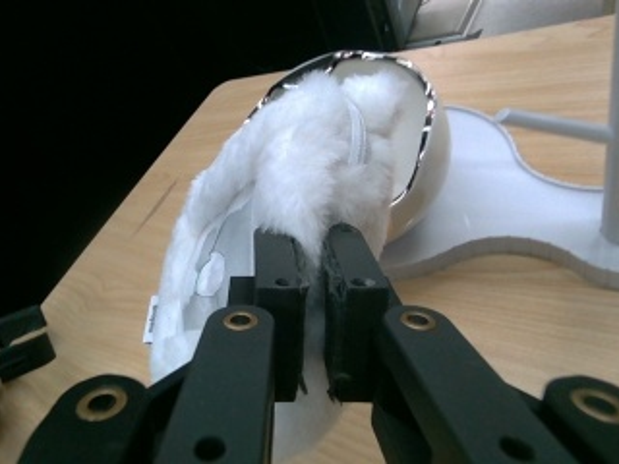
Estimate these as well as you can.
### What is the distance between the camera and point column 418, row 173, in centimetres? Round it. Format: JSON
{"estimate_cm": 23}

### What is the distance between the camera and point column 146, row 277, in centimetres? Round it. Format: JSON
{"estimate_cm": 40}

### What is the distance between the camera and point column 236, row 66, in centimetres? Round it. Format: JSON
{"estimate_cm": 144}

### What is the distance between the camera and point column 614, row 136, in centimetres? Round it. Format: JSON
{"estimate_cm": 19}

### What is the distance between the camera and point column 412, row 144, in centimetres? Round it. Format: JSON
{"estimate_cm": 24}

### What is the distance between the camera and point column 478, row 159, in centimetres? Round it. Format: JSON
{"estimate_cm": 31}

